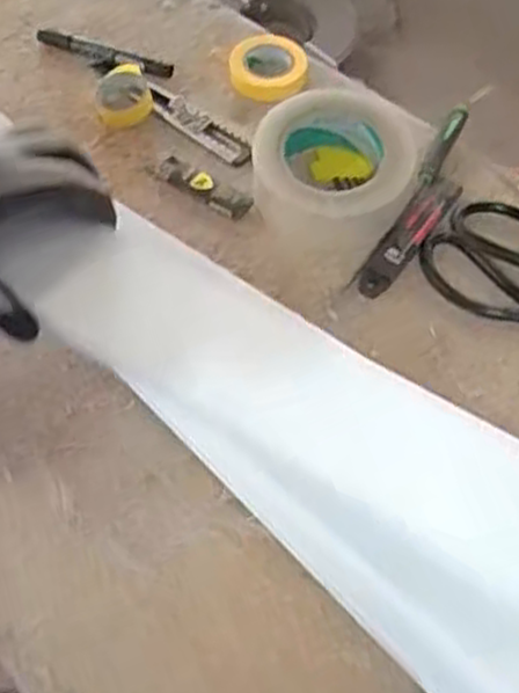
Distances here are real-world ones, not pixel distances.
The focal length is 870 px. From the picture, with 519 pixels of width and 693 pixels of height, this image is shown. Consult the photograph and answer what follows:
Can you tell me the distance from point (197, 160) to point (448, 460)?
337 mm

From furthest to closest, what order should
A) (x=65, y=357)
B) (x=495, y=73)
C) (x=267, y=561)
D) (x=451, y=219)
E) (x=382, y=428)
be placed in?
(x=495, y=73)
(x=451, y=219)
(x=65, y=357)
(x=267, y=561)
(x=382, y=428)

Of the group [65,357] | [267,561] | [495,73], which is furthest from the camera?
[495,73]

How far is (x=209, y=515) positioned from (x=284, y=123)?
11.84 inches

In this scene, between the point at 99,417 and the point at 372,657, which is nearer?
the point at 372,657

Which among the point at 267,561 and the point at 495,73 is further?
the point at 495,73

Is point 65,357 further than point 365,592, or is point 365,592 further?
point 65,357

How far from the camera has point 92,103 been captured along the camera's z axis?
722 mm

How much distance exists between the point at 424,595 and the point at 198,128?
0.412 metres

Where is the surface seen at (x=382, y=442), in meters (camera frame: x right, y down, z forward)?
(0.065, 0.050, 0.475)

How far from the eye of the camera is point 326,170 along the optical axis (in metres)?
0.695

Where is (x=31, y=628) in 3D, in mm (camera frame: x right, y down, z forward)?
(-134, 165, 517)

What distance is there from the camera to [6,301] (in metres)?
0.462

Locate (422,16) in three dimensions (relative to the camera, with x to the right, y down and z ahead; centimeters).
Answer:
(39.9, -81.2, 212.1)

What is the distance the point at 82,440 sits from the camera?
569 mm

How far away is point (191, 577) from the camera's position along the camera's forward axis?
528 millimetres

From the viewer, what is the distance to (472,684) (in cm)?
47.3

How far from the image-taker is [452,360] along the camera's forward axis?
24.13 inches

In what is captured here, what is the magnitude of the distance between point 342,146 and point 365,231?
83mm

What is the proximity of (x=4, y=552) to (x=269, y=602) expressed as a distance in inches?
6.51

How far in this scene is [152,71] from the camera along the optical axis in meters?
0.738

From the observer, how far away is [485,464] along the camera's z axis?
1.566 ft

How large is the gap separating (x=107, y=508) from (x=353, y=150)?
33.4cm
